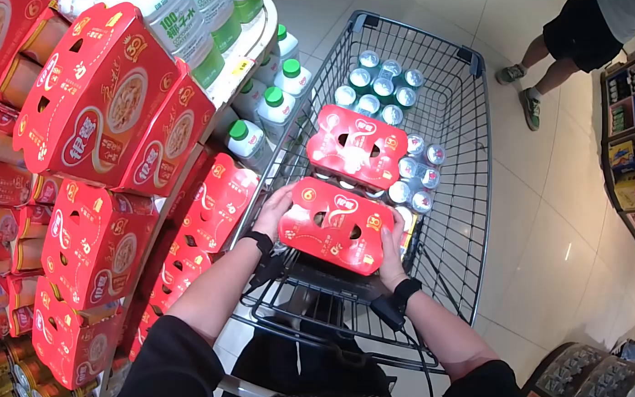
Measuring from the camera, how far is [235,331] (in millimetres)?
1313

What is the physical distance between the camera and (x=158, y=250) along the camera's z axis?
22.35 inches

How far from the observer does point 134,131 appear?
0.906 ft

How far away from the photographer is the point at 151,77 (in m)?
0.257

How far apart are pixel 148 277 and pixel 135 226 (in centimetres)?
28.8

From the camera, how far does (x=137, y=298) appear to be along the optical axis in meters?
0.552

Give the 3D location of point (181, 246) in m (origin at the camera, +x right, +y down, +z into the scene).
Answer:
(-0.299, 0.102, 0.557)

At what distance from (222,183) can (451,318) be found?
51.0 centimetres

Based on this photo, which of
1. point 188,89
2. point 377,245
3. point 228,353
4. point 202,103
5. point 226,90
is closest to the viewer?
point 188,89

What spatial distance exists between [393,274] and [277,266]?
217mm

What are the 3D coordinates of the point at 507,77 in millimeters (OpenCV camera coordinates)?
(1231, -811, 1405)

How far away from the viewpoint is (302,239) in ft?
1.622

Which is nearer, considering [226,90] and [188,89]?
[188,89]

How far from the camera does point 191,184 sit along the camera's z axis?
0.554 meters

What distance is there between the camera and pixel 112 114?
22.5cm

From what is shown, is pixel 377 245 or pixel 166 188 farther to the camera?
pixel 377 245

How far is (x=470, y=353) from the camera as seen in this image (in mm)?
325

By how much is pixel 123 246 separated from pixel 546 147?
2.131 meters

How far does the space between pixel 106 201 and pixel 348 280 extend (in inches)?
19.89

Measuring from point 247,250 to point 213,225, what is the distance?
0.590 feet

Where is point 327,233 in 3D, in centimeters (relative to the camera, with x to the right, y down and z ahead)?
(1.7, 6.2, 49.8)

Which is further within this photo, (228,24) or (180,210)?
(180,210)

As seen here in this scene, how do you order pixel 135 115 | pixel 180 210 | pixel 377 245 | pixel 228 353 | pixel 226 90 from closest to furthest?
pixel 135 115 → pixel 226 90 → pixel 377 245 → pixel 180 210 → pixel 228 353
